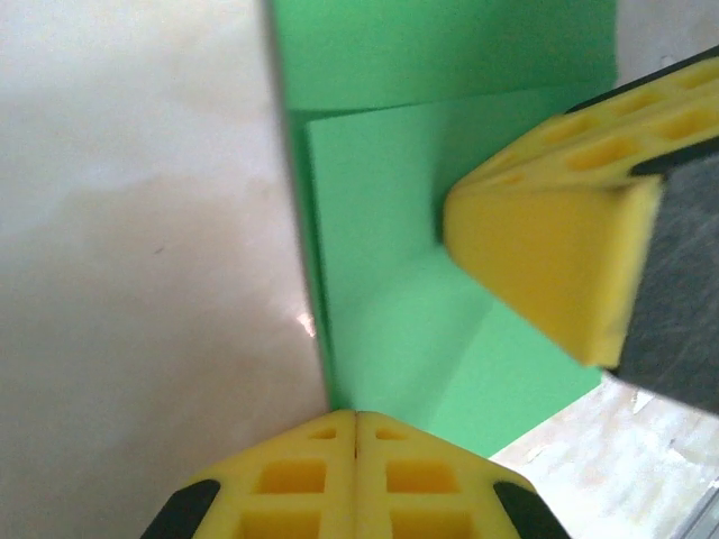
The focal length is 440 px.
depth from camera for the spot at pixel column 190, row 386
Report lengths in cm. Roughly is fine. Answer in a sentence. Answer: Seen from the camera, the spot at pixel column 190, row 386 lies at a depth of 8 centimeters.
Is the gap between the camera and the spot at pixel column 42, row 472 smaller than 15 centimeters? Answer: yes
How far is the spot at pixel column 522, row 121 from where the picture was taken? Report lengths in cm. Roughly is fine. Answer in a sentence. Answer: Looking through the camera, the spot at pixel column 522, row 121 is about 10 centimeters away.
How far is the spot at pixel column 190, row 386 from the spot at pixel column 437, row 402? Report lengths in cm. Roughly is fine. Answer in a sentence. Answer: A straight line from the spot at pixel column 190, row 386 to the spot at pixel column 437, row 402 would be 6 centimeters long.
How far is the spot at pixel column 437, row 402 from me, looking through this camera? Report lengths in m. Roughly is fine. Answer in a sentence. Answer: Seen from the camera, the spot at pixel column 437, row 402 lies at a depth of 0.11 meters.
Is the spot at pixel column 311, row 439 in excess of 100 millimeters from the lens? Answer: no
